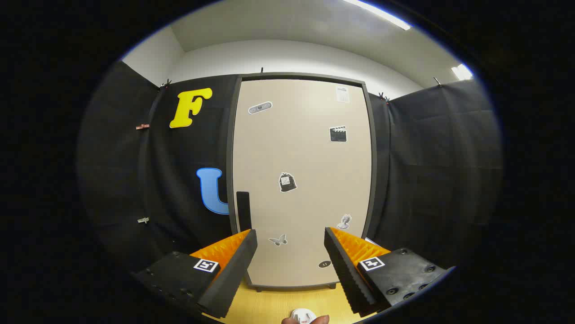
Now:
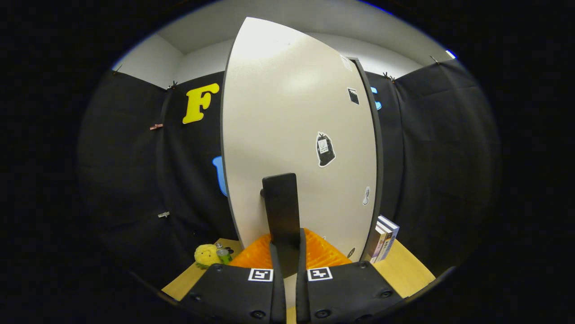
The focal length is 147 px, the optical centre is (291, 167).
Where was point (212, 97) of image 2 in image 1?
[204, 103]
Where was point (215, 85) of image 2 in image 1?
[209, 90]
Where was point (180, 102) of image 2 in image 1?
[170, 104]
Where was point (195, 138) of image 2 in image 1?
[180, 145]
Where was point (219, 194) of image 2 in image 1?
[201, 206]
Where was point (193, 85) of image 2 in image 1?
[187, 86]
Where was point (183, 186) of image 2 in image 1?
[165, 193]
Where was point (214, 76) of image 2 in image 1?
[210, 80]
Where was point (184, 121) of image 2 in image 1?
[171, 125]
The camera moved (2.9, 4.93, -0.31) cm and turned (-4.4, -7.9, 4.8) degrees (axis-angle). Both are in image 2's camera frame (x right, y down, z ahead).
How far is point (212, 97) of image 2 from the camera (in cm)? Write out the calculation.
In image 1: (204, 103)
Lens distortion: too large to triangulate
Depth by eye: about 74.8 cm
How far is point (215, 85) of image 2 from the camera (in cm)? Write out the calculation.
In image 1: (209, 90)
Lens distortion: too large to triangulate
Depth by eye: about 74.5 cm
